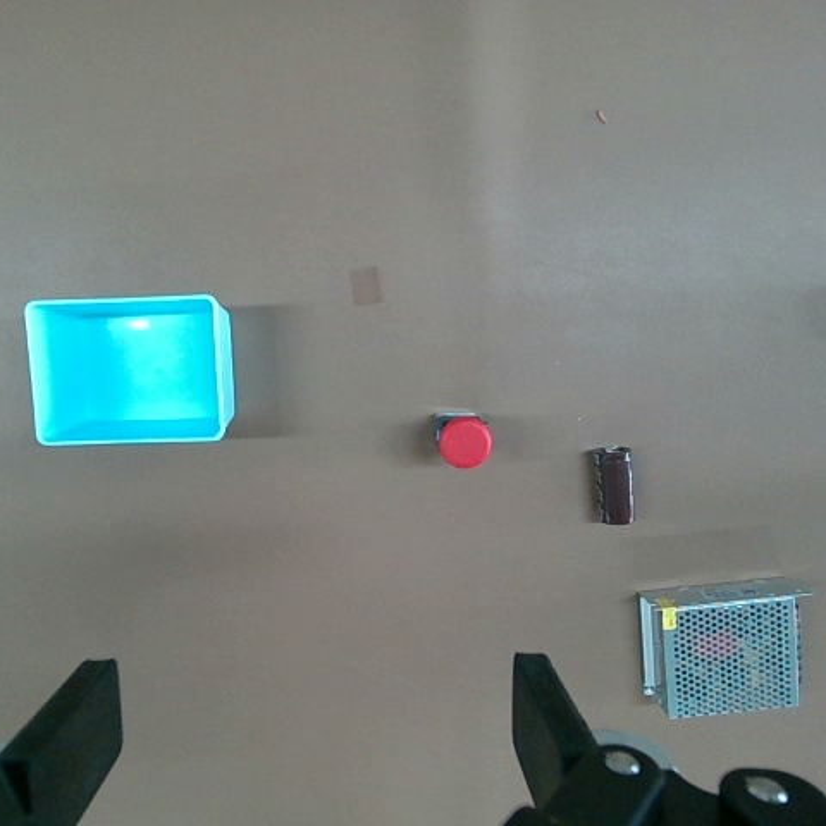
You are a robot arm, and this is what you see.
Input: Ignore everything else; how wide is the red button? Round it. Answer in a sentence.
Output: Width-wise, the red button comes in at 4 cm.
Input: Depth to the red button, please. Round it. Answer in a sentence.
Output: In this image, the depth of the red button is roughly 49 cm.
